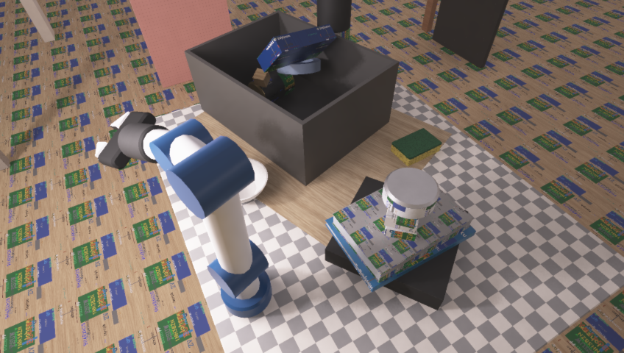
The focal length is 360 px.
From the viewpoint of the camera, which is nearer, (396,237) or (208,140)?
(208,140)

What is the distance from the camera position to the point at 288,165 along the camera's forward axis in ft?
2.59

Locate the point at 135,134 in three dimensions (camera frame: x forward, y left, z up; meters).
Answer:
(0.551, 0.269, 0.064)

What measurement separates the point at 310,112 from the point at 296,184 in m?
0.25

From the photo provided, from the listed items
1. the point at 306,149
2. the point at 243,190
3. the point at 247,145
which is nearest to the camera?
the point at 306,149

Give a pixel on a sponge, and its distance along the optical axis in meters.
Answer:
(416, 146), 0.821 meters

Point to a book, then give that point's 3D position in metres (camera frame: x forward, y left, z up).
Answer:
(394, 251), at (0.579, -0.131, -0.119)

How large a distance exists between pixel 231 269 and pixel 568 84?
2.31 meters

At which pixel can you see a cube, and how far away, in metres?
(261, 78), 0.887 metres

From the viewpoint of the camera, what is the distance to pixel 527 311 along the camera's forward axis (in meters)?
0.59

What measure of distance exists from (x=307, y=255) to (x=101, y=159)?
392mm

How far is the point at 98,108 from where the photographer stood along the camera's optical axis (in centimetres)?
201.2

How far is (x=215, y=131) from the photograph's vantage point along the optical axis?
0.92m

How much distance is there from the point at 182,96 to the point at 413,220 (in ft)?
6.00

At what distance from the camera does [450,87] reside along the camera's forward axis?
2070 mm

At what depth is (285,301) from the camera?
2.012ft

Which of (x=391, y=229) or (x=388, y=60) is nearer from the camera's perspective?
(x=391, y=229)

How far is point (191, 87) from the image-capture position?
6.995 ft

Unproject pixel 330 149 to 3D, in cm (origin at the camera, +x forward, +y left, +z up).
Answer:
(78.2, -4.1, 5.8)

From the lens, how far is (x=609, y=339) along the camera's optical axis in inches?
44.55
